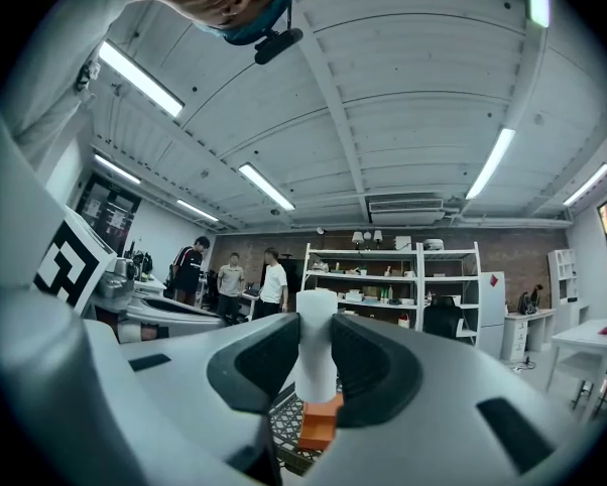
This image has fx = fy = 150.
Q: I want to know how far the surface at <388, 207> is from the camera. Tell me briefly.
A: It's roughly 229 centimeters from the lens.
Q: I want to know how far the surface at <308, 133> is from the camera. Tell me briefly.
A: It's roughly 158 centimeters from the lens.
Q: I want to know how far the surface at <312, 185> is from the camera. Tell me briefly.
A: It's roughly 254 centimeters from the lens.
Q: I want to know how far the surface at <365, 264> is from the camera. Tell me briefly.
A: It's roughly 284 centimeters from the lens.
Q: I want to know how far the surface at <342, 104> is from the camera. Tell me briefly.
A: It's roughly 114 centimeters from the lens.
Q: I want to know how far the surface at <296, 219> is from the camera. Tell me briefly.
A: It's roughly 396 centimeters from the lens.
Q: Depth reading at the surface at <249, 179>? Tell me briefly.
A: I'd say 266 centimeters.
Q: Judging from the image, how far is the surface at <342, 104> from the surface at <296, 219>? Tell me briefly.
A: Looks like 296 centimeters.
